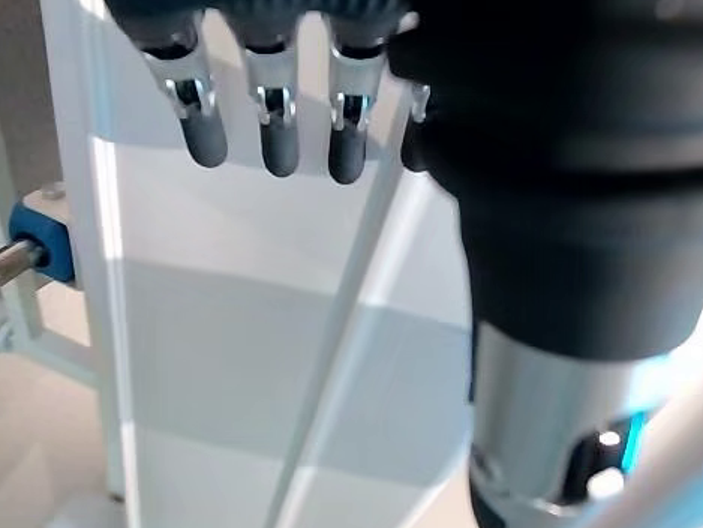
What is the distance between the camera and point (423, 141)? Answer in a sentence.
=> The z-distance from the camera to point (423, 141) is 6.8 cm.
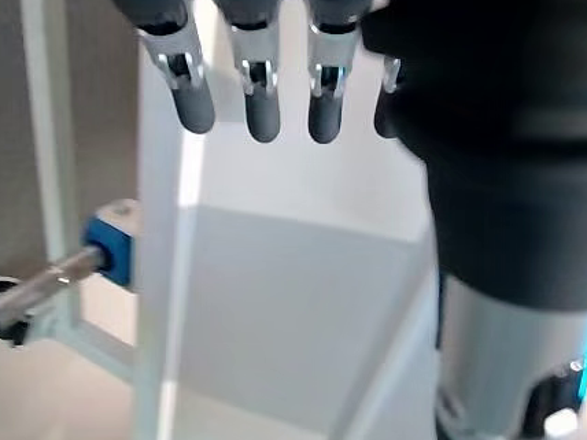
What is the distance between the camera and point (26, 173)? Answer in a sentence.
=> The z-distance from the camera to point (26, 173) is 61.3 cm.
